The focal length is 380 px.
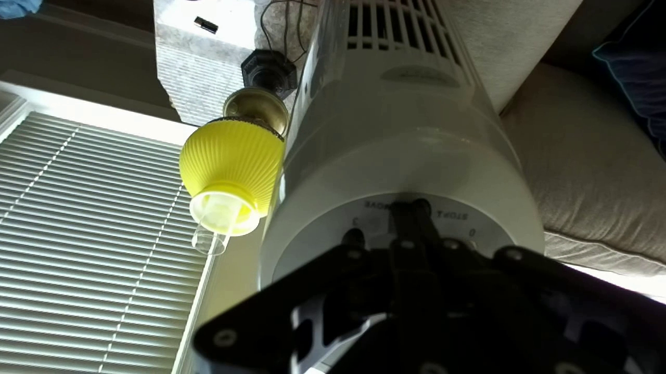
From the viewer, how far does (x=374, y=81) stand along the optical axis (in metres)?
0.18

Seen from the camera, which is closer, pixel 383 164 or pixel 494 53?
pixel 383 164

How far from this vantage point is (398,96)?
0.17 metres

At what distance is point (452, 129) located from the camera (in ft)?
0.50

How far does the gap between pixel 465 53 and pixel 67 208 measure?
0.97m

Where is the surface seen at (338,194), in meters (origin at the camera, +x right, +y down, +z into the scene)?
(0.001, 0.002, 0.159)

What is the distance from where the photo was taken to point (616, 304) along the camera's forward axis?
0.320ft

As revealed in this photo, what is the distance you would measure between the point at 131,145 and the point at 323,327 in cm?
112.1

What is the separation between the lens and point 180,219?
3.150ft

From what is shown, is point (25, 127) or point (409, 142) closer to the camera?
point (409, 142)

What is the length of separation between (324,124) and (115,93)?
122.2 cm

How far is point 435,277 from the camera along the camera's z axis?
0.334 ft

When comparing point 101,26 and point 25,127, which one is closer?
point 25,127

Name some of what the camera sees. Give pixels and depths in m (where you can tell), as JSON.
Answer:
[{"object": "top panel", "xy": [317, 244], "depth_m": 0.172}, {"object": "dark knob", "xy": [354, 238]}]

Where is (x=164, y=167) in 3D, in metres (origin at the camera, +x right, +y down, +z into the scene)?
(-0.471, -0.057, 1.050)

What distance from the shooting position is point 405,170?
6.11 inches

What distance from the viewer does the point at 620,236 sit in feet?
2.82

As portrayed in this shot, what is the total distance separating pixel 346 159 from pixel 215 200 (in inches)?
19.06
